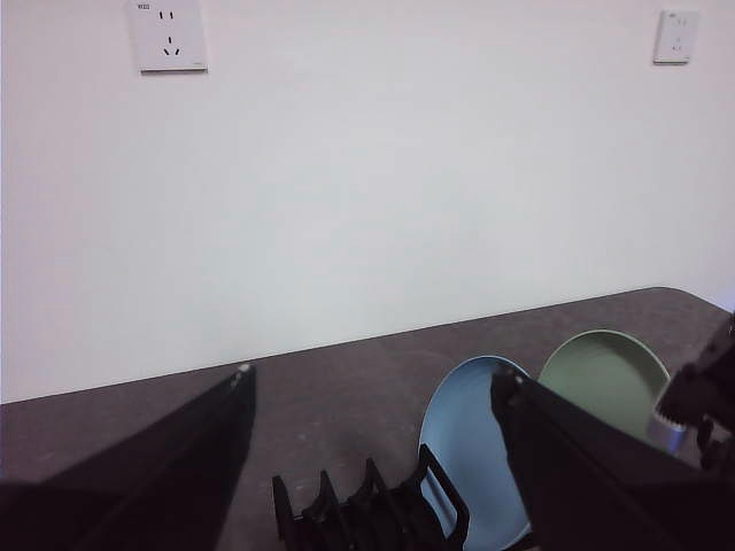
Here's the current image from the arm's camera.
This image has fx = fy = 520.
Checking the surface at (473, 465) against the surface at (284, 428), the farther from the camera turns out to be the surface at (284, 428).
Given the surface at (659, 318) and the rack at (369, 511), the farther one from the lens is the surface at (659, 318).
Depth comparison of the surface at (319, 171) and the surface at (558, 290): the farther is the surface at (558, 290).
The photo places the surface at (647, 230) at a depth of 106.8 cm.
